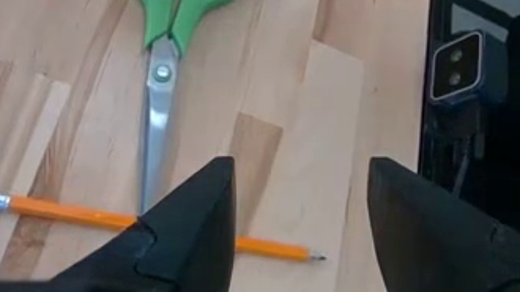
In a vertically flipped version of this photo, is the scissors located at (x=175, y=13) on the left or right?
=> left
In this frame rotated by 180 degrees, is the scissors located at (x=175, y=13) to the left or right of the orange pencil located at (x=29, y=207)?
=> left
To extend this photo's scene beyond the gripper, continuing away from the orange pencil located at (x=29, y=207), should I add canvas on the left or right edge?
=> right
